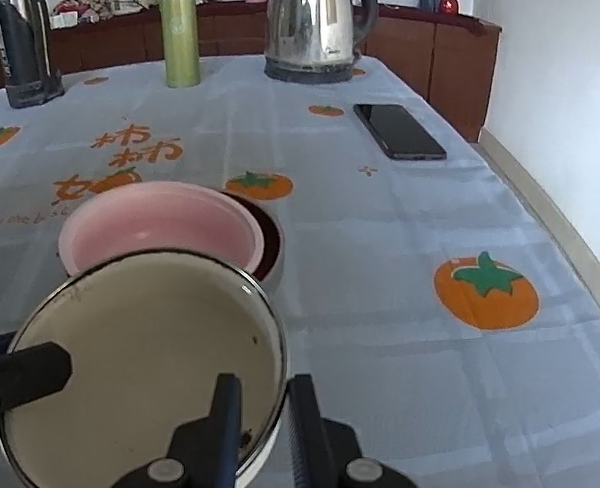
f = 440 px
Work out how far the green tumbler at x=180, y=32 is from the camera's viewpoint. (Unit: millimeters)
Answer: I'd say 629 millimeters.
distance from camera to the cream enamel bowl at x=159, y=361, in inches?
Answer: I'd say 6 inches.
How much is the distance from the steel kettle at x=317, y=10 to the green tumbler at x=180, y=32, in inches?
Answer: The distance is about 9 inches.
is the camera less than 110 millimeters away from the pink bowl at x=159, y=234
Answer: No.
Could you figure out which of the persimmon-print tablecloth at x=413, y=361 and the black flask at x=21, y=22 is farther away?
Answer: The black flask is the farther one.
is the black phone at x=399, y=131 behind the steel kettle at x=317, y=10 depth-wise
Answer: No.
